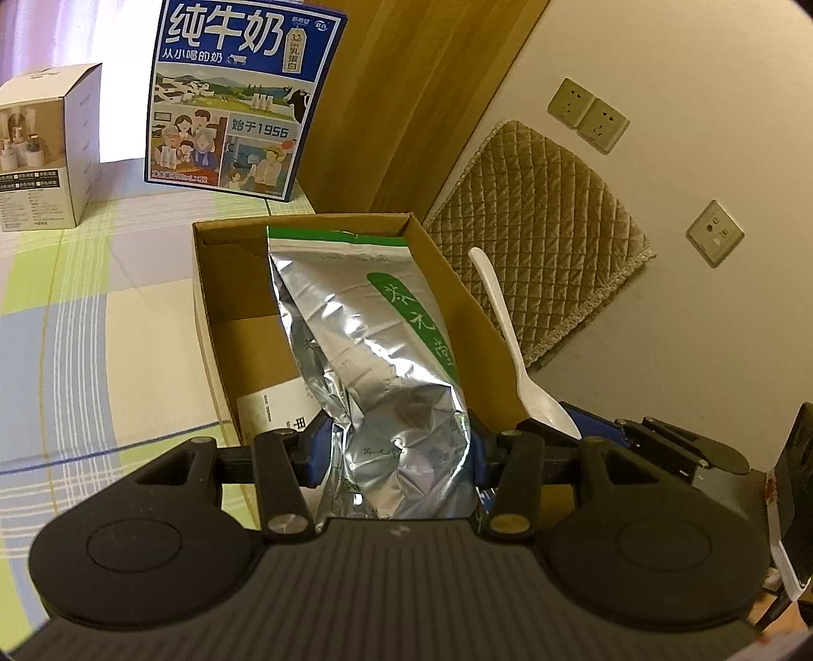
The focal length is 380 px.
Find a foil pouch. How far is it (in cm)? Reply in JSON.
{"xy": [368, 338], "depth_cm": 13.0}
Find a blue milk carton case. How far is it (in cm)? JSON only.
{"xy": [238, 72], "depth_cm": 34.0}
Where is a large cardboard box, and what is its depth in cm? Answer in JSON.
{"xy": [244, 345], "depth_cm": 34.6}
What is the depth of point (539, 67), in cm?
63.1
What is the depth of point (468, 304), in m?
0.320
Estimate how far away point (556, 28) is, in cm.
56.7
